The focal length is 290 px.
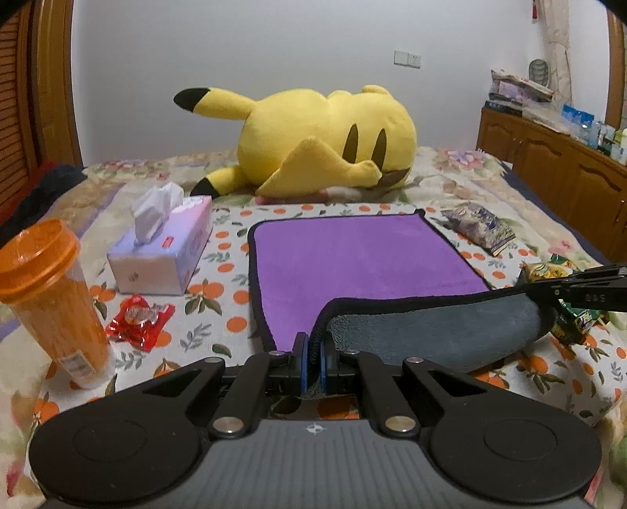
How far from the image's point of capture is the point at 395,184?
59.3 centimetres

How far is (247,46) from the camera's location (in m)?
1.16

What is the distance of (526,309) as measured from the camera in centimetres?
22.0

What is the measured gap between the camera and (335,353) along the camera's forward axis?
0.11 m

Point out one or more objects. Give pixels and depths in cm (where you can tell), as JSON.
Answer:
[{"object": "red wrapper", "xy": [139, 317], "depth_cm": 24.8}, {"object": "tissue box", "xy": [165, 251], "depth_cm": 27.1}, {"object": "yellow plush toy", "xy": [325, 137]}, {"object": "orange bottle", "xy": [51, 298]}, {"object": "wooden cabinet", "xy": [557, 168], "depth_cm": 101.2}, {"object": "purple towel", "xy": [353, 255], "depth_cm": 37.6}]

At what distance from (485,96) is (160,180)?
1949mm

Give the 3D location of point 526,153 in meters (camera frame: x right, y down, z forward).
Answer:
(1.166, -0.657, 1.216)

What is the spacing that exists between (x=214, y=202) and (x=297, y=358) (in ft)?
1.73

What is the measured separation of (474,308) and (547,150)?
1.50 meters

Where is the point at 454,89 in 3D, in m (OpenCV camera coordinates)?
(0.859, -1.138, 1.411)

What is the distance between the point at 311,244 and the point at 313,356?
274 millimetres

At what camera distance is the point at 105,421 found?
5.0cm

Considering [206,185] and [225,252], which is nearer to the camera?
[225,252]

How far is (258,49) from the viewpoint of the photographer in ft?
3.87

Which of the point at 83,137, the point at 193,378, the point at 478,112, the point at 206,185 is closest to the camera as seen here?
the point at 193,378

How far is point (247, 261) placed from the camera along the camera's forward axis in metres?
0.36

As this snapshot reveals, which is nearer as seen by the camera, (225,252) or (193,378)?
(193,378)

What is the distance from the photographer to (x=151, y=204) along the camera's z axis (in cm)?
25.8
